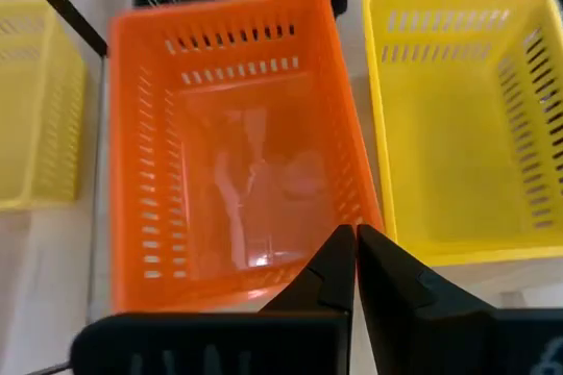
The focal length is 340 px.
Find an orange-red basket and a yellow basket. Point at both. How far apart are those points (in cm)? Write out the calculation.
Orange-red basket: pixel (242, 175), depth ≈ 21.9 cm
Yellow basket: pixel (499, 193), depth ≈ 21.7 cm
Offset in the image plane ≈ 16.6 cm
Depth offset = 21.9 − 21.7 = 0.2 cm
Total distance = √(offset in the image plane² + depth offset²) = √(16.6² + 0.2²) = 16.6 cm
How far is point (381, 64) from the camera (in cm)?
23.4
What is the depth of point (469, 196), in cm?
21.7
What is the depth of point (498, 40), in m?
0.222
